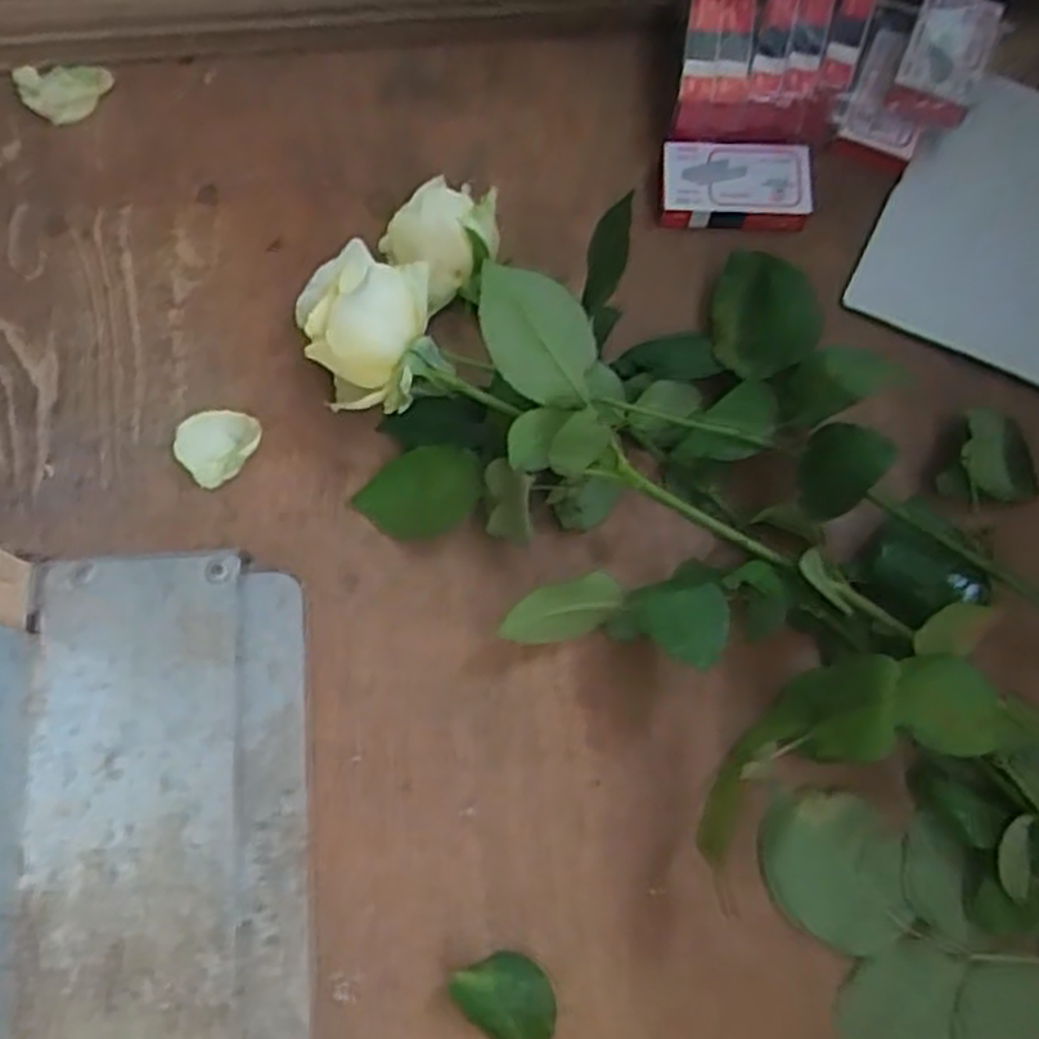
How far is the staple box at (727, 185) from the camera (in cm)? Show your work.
Opposite edges: (660, 184), (812, 188)
True size ≈ 7.5 cm
Apparent size = √((812 − 660)² + (188 − 184)²) = 152 px
Focal length ≈ 910 px
Depth = focal length × true size ÷ apparent size = 910 × 7.5 ÷ 152 = 44.9 cm
